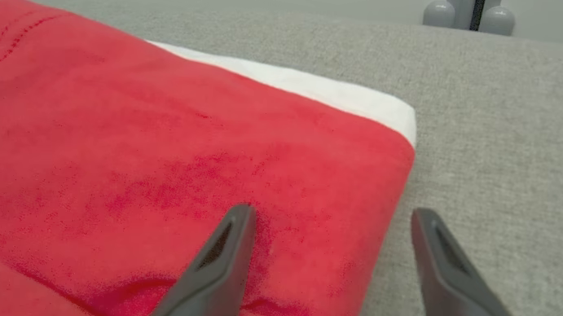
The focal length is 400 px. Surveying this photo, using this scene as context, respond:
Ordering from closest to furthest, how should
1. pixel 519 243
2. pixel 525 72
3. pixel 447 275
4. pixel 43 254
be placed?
pixel 447 275 < pixel 43 254 < pixel 519 243 < pixel 525 72

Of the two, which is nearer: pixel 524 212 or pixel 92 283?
pixel 92 283

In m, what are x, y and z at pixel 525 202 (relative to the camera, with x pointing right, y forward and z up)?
(0.087, 0.131, -0.015)

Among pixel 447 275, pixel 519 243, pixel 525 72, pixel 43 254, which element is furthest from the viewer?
pixel 525 72

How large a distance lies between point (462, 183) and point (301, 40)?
141 mm

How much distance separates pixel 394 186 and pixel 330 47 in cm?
13.9

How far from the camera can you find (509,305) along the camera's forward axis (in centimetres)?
10.6

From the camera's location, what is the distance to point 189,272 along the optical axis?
0.271 ft

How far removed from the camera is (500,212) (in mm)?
130

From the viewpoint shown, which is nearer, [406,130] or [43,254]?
[43,254]

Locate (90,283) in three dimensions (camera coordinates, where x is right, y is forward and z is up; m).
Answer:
(-0.044, 0.096, -0.029)

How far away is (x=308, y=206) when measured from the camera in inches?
4.12

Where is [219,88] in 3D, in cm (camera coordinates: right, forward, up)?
(-1.9, 13.3, 2.2)

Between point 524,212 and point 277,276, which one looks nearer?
point 277,276

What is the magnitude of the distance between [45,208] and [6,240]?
0.011 m

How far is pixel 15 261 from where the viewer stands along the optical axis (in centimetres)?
10.1

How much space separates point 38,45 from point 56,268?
0.247ft

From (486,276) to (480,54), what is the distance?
145mm

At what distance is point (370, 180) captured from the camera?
0.111m

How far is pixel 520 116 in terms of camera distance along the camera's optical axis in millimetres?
166

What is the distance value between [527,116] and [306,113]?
0.106m

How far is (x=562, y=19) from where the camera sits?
436 mm

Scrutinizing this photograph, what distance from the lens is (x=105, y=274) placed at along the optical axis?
0.096 metres
